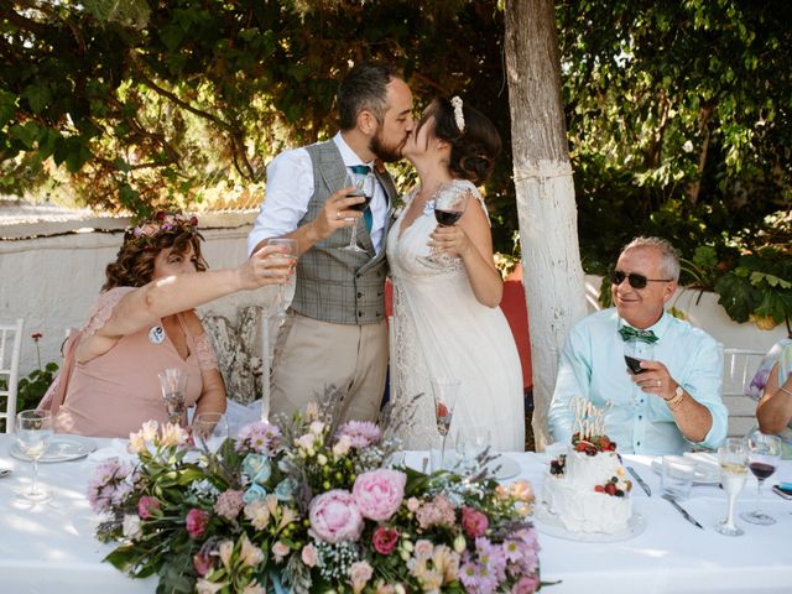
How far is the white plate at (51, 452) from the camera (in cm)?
221.5
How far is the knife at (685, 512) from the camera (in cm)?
191.4
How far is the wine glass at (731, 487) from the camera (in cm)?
185.3
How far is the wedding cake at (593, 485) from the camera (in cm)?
180.0
